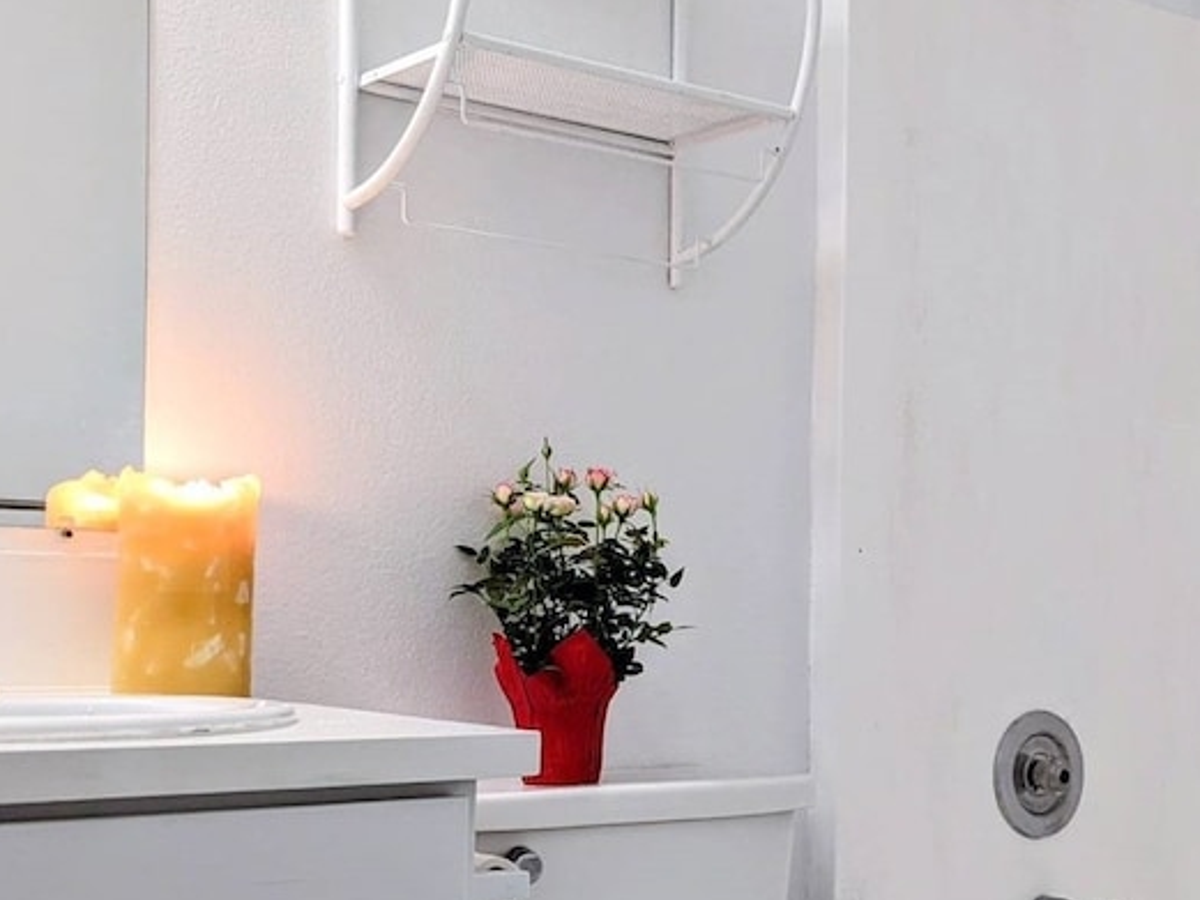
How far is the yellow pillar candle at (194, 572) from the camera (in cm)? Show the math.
Edges: (190, 479), (180, 697)
True span: about 19.5 cm
Apparent span = sqrt((190 - 180)^2 + (697 - 479)^2) = 218 px
Focal length: about 1920 px
Distance from the camera = focal length * true span / apparent span = 1920 * 19.5 / 218 = 171.7 cm
